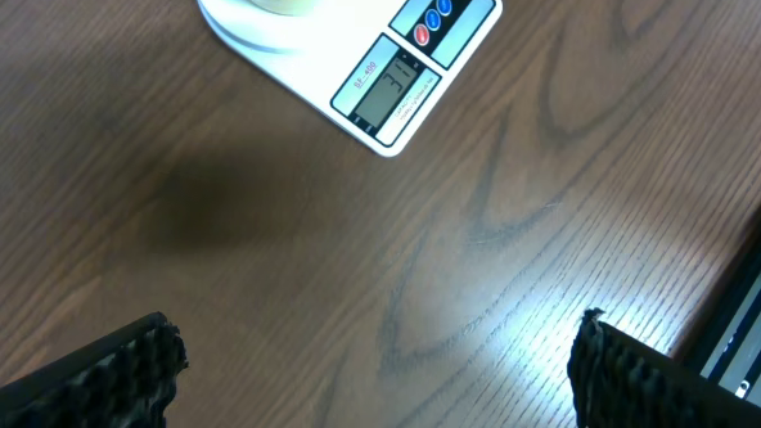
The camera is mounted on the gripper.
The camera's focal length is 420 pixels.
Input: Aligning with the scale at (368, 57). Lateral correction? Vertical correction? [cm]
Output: 0.8 cm to the left, then 3.0 cm up
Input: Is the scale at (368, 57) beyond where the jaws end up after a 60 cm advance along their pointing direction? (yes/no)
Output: no
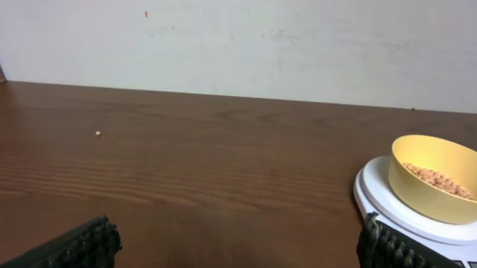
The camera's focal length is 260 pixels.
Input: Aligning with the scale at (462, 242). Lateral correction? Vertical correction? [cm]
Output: 23.0 cm to the right, then 13.6 cm down
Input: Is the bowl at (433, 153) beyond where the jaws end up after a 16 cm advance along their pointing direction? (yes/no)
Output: yes
